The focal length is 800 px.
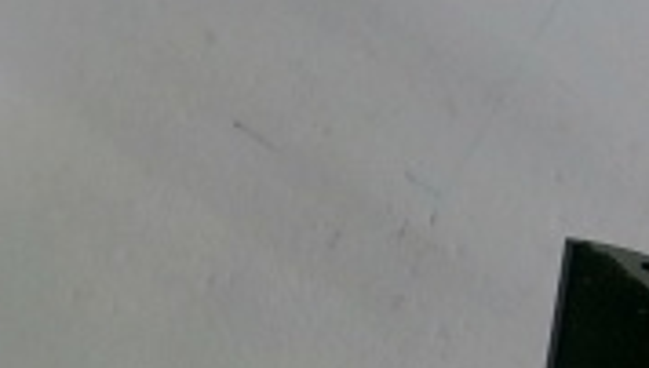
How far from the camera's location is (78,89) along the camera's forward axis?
0.227 metres

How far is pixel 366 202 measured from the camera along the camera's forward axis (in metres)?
0.241

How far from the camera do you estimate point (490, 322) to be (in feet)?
0.810

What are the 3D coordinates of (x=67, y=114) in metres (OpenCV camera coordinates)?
(-0.076, -0.021, 0.227)

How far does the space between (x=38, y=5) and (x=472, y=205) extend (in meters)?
0.141

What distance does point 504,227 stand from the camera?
248mm

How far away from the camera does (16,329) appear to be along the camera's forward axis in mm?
222

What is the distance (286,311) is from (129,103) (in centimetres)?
7.7

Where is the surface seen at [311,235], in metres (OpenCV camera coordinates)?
(-0.005, 0.015, 0.238)

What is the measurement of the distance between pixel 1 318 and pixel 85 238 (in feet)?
0.115

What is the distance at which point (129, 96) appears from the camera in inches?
9.04

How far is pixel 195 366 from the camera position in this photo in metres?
0.231

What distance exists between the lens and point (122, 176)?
22.9cm

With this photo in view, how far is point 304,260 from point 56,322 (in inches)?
3.00

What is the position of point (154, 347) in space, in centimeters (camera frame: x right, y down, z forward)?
(-5.0, 4.9, 22.9)

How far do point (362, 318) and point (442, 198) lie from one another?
1.68 inches

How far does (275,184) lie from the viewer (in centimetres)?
23.6
